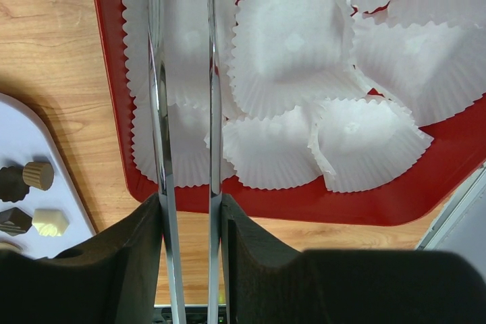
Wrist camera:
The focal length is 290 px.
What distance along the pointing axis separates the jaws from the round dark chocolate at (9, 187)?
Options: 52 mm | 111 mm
52 mm
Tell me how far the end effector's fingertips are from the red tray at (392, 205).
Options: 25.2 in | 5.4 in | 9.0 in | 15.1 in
5.4 in
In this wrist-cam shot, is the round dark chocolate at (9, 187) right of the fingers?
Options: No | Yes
No
